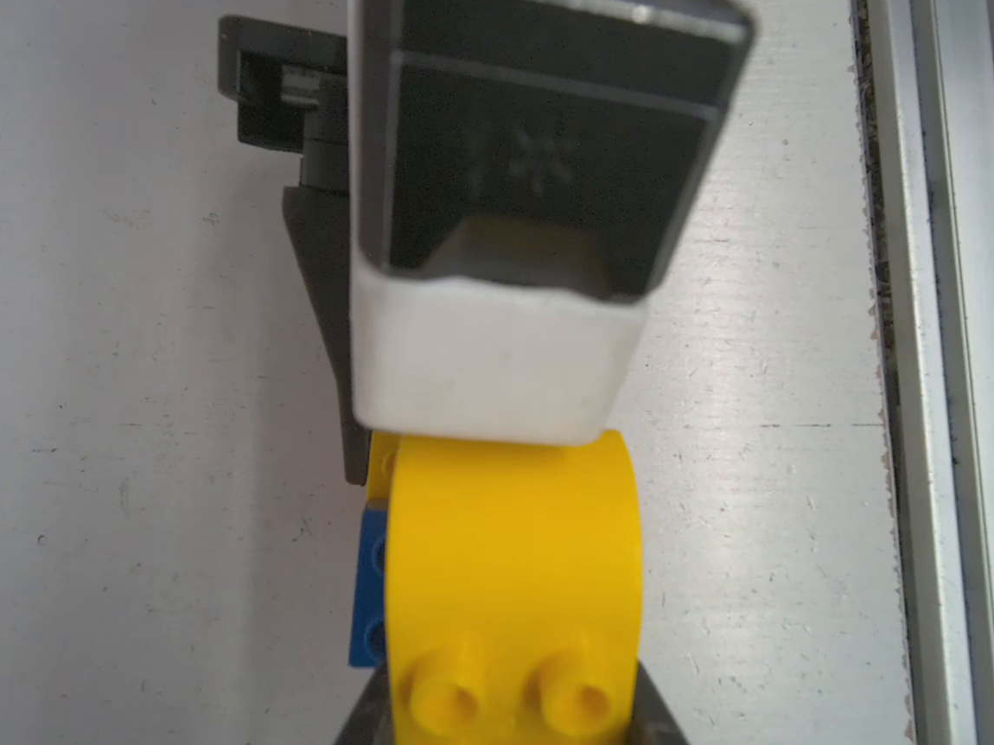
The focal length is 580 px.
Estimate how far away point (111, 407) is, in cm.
21.0
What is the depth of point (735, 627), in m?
0.199
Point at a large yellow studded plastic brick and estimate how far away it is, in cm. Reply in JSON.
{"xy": [512, 576], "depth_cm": 7.3}
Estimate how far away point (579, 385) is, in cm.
6.6
